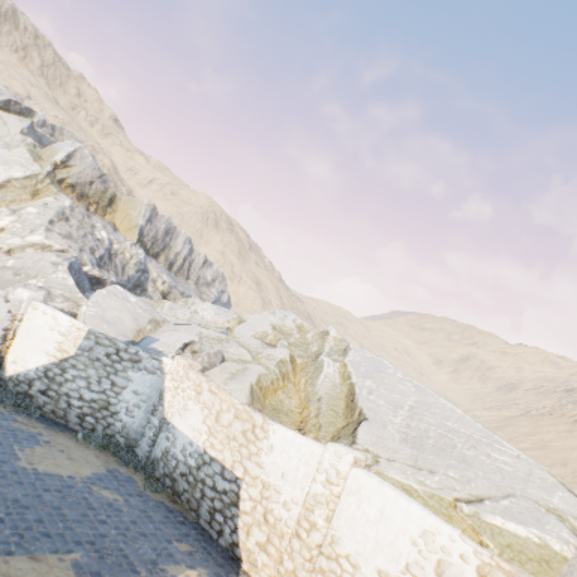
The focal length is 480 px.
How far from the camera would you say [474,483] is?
37.2 ft

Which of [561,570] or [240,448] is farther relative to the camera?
[240,448]

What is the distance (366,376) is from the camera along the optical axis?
17.6 m

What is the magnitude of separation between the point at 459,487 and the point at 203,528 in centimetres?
612

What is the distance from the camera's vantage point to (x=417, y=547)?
7889mm

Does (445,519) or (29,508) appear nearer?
(29,508)

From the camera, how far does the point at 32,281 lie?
20.3 meters

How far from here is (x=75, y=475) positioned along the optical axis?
11.4m

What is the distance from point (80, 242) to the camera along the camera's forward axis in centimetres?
2644

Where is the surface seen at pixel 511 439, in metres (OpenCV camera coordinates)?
(30.80, 20.99, 65.33)

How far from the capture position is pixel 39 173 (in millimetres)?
32651

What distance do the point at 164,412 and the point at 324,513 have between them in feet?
21.0

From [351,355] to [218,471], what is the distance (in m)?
9.59

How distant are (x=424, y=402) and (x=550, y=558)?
661cm

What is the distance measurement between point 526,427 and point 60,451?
7310 centimetres

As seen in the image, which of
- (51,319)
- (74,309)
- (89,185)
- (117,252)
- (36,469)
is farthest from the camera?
(89,185)

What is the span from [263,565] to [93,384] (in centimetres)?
783

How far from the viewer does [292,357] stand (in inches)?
812

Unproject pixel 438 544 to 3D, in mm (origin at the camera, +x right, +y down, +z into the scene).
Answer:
(2440, 4185, 7686)

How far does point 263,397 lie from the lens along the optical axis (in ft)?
54.5

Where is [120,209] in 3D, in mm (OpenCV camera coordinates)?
(-12993, -6076, 37449)

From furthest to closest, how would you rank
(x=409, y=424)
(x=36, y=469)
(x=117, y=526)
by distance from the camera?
(x=409, y=424) → (x=36, y=469) → (x=117, y=526)
